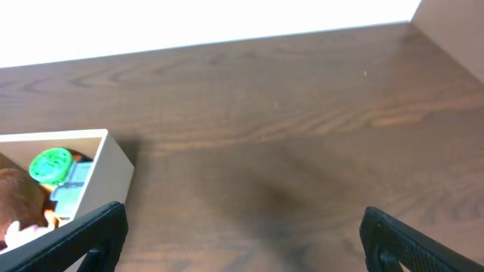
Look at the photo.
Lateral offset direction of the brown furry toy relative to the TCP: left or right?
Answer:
left
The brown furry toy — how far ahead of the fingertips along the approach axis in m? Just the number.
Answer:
0.179
